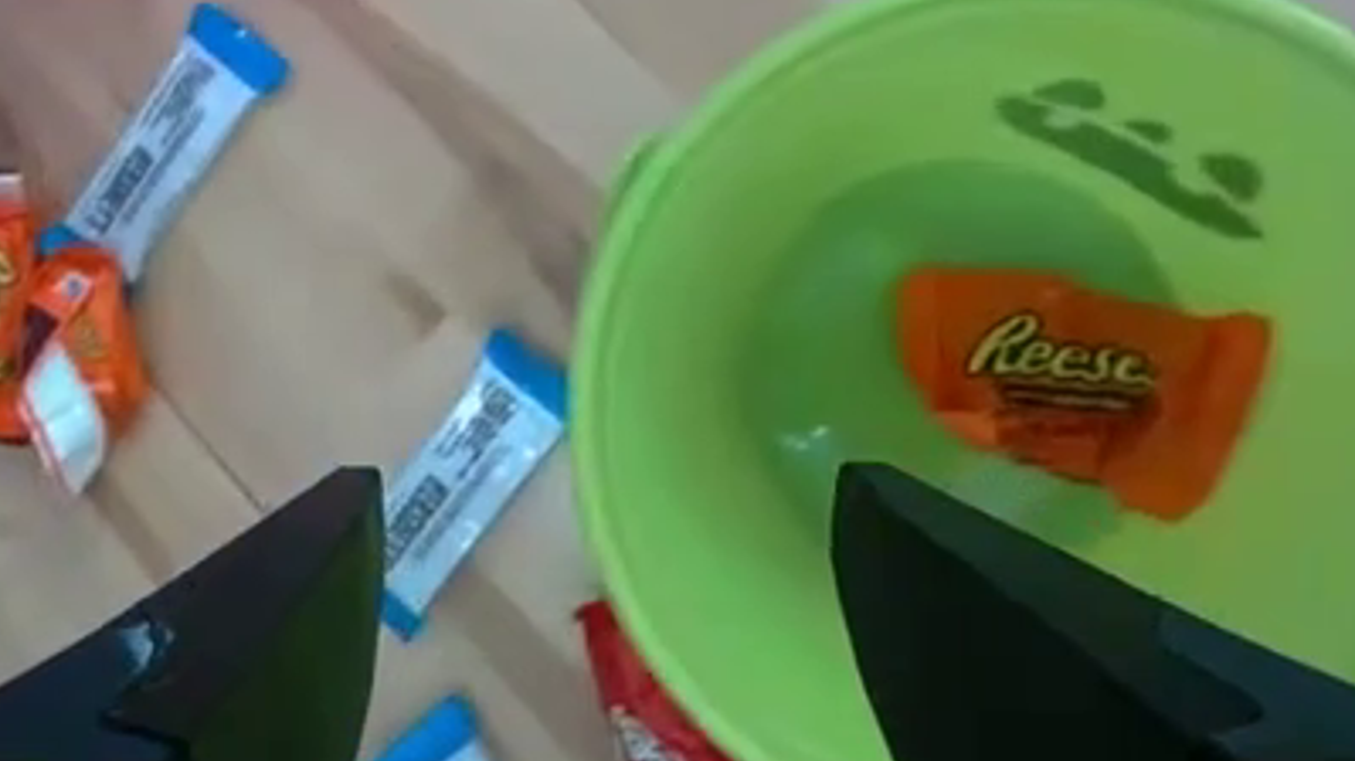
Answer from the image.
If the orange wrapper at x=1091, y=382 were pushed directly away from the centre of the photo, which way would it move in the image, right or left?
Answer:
right
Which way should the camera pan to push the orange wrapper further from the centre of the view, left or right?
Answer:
left
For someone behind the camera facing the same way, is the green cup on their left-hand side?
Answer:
no
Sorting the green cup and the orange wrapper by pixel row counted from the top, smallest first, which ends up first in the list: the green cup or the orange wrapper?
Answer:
the green cup
